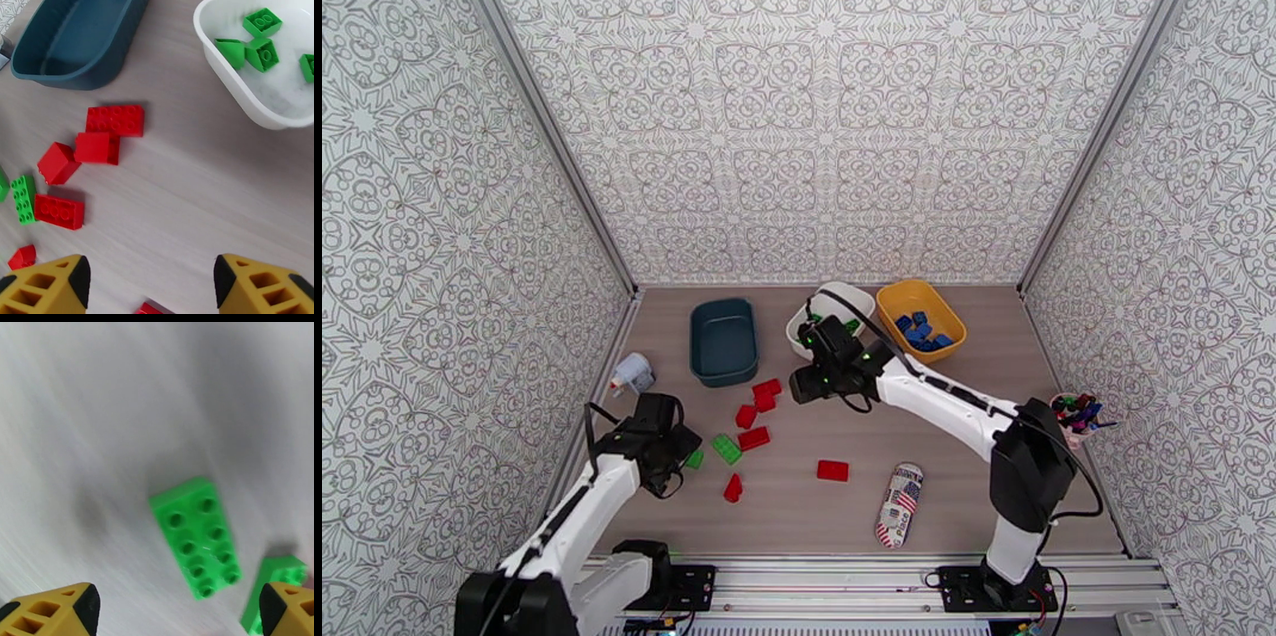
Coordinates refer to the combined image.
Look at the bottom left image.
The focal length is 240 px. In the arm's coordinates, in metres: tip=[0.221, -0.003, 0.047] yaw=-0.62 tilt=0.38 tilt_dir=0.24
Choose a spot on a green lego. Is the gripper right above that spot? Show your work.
Green lego: pixel (195, 537)
Going straight down, the gripper lands at: (156, 557)
Gap right in the image ≈ 0.015 m
Gap up in the image ≈ 0.020 m
Image right, in the arm's axes = (cos(yaw), sin(yaw)) = (cos(-0.62), sin(-0.62)) = (0.814, -0.581)
Image up, in the arm's axes = (-sin(yaw), cos(yaw)) = (0.581, 0.814)
Move = gap right × image right + gap up × image up = 0.015 × (0.814, -0.581) + 0.020 × (0.581, 0.814) = (0.024, 0.008) m
Target = tip + move = (0.221, -0.003) + (0.024, 0.008) = (0.245, 0.005) m
Length of the move = √(0.024² + 0.008²) = 0.025 m
Lined up (within 0.02 m)? 0.025 ≥ 0.02, so no
